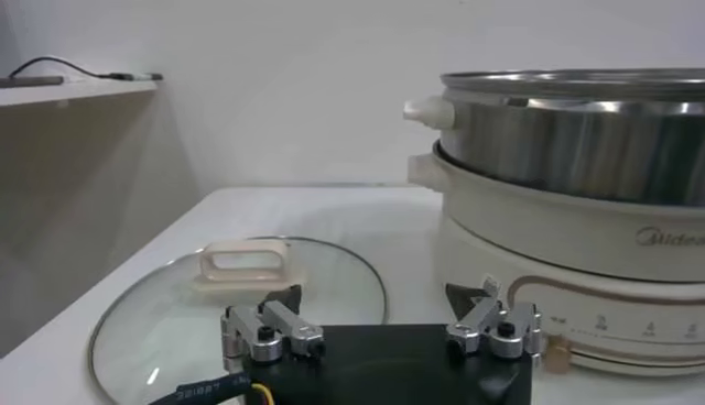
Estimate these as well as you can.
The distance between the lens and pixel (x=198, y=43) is 64.4 cm.
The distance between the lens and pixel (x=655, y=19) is 58.3 cm.
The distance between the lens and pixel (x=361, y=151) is 70.1 cm.
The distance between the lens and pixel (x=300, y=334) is 15.4 cm.
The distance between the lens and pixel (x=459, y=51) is 62.1 cm.
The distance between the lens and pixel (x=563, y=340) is 27.0 cm.
